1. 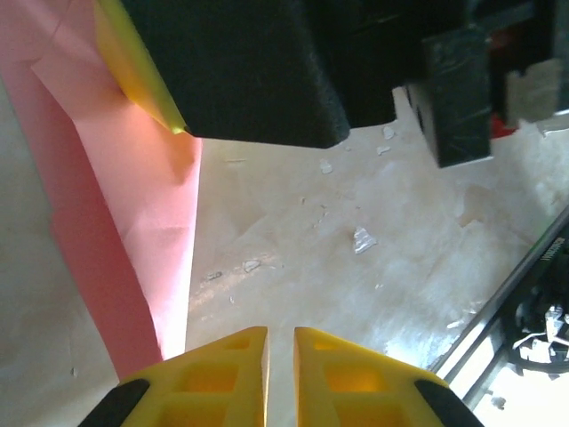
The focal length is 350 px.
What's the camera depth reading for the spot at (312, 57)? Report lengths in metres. About 0.066 meters.
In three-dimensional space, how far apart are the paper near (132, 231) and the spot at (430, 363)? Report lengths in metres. About 0.194 meters.
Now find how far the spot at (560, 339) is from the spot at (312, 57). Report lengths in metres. About 0.339 meters.
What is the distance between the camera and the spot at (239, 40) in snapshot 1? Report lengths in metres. About 0.066 meters.
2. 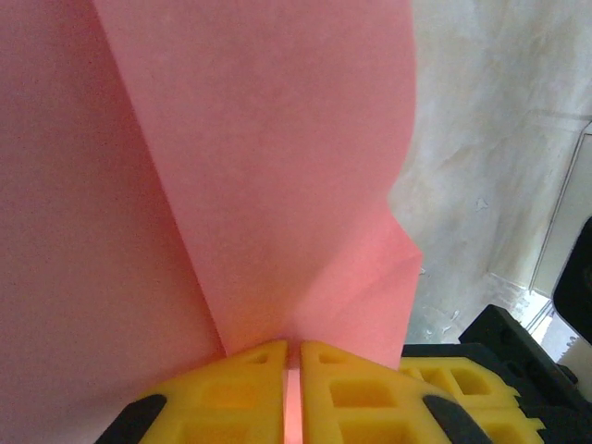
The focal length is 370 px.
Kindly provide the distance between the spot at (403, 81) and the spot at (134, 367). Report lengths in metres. About 0.086 meters.
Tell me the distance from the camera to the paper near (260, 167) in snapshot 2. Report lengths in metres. About 0.068 meters.
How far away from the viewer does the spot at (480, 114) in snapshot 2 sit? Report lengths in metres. About 0.133 meters.
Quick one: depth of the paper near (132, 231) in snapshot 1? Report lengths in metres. About 0.111 meters.
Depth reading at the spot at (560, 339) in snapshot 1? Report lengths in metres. About 0.284 meters.
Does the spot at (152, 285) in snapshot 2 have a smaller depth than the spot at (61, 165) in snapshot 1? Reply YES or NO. YES.
